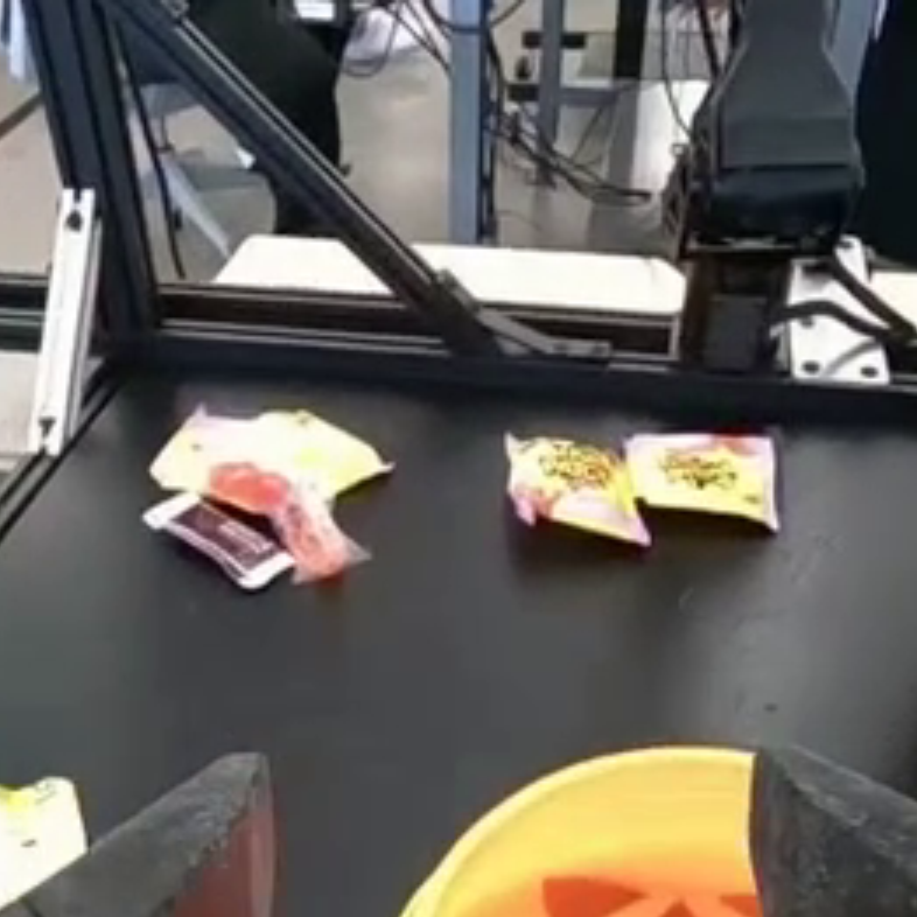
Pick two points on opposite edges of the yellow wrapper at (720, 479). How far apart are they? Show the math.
Physical size ≈ 7.1 cm
Opposite edges: (633, 473), (776, 483)
Apparent size = √((776 - 633)² + (483 - 473)²) = 143 px
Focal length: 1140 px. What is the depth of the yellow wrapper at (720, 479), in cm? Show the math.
Distance = focal length · physical size / apparent size = 1140 · 7.1 / 143 = 56.6 cm
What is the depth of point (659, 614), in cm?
50.9
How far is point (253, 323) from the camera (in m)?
0.710
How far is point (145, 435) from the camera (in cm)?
63.6
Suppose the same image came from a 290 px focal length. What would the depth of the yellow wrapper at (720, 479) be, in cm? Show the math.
Distance = focal length · physical size / apparent size = 290 · 7.1 / 143 = 14.4 cm
